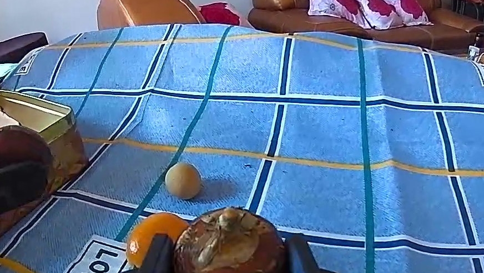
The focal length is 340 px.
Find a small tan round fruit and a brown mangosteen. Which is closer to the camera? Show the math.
Small tan round fruit: pixel (182, 180), depth ~ 23.6 cm
Brown mangosteen: pixel (228, 264), depth ~ 10.1 cm
Compare the depths: 10.1 < 23.6
Closer to the camera: brown mangosteen
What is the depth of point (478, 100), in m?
0.269
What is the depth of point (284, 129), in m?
0.299
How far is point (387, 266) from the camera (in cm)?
17.3
